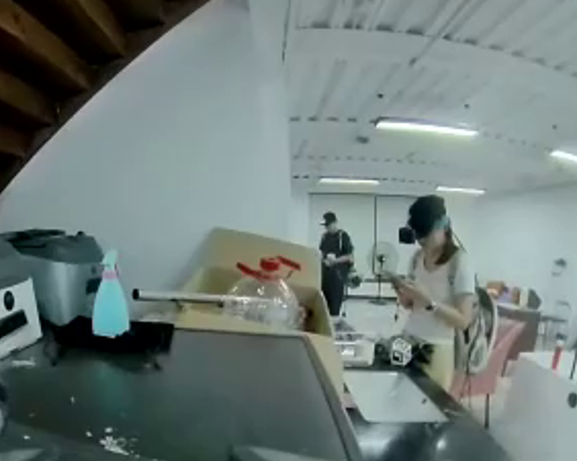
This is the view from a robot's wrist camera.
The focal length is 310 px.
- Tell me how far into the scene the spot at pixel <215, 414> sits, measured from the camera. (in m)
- It's 0.337 metres away.
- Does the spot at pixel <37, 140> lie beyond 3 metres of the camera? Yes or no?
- No.
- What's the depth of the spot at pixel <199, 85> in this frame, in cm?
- 161.7 centimetres from the camera.
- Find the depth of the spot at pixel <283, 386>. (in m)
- 0.451 metres or so.
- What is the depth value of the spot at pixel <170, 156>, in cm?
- Looks like 159.1 centimetres.
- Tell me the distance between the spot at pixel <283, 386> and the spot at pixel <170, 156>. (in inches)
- 56.7 inches
